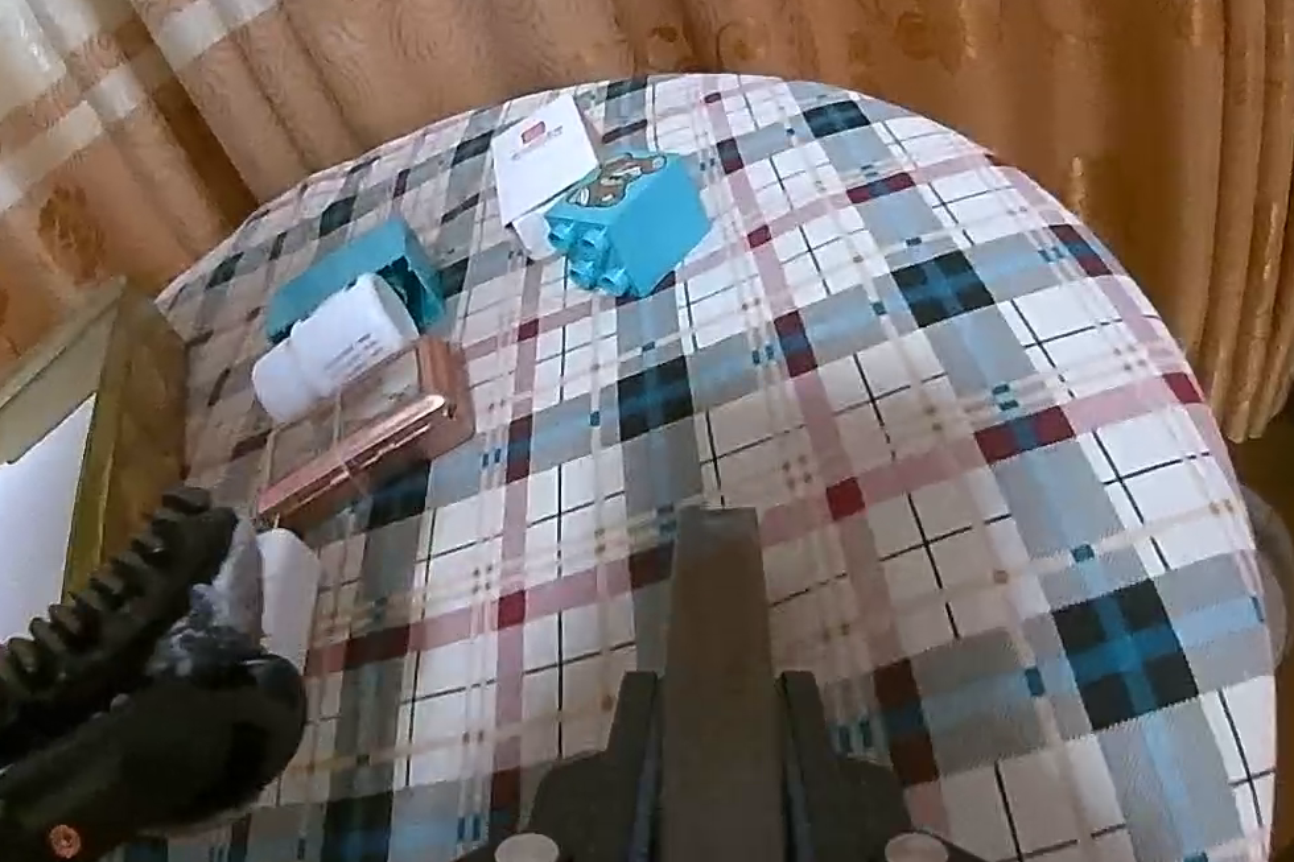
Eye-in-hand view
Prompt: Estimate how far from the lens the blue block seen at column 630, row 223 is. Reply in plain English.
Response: From the viewpoint of this photo, the blue block seen at column 630, row 223 is 24 centimeters away.

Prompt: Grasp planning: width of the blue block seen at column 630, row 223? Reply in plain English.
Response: The physical width of the blue block seen at column 630, row 223 comes out to 5 centimeters.

